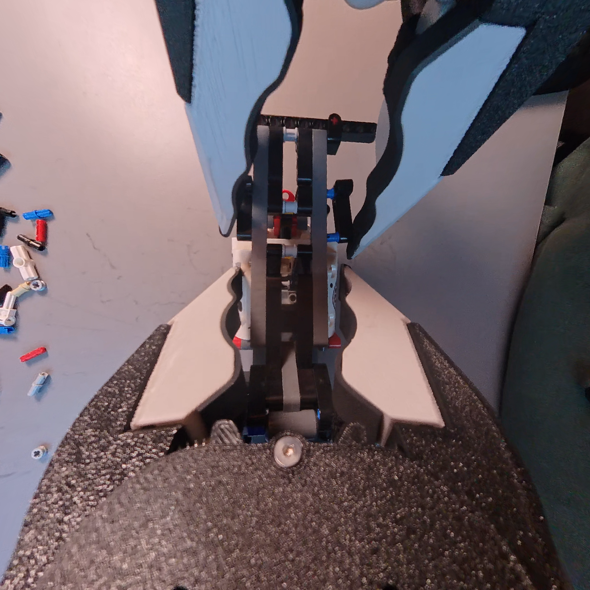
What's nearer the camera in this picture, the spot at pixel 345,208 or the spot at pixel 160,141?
spot at pixel 345,208
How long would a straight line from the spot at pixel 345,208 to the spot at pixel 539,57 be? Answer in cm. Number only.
8.0
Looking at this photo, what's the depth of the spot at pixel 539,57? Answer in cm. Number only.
6.4
